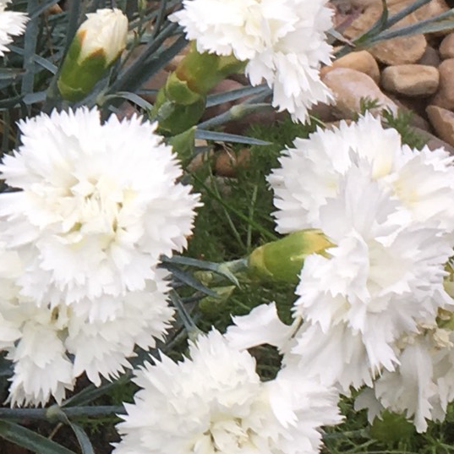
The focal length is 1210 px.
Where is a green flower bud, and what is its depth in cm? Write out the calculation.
Location: (92, 52)
Endpoints: (64, 98), (118, 10)
Apparent size = √((118 − 64)² + (98 − 10)²) = 103 px
Actual size ≈ 2.4 cm
Distance = focal length × actual size / apparent size = 1210 × 2.4 / 103 = 28.2 cm
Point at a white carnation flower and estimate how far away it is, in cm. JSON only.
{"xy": [44, 325], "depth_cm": 25.0}
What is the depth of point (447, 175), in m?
0.259
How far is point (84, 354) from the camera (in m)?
0.247
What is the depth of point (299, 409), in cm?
25.1
